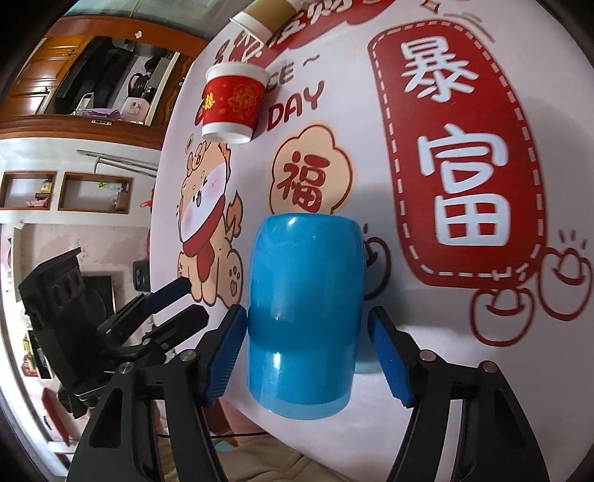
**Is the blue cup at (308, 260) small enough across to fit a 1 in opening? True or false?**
False

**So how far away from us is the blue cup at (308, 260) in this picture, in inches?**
3.9

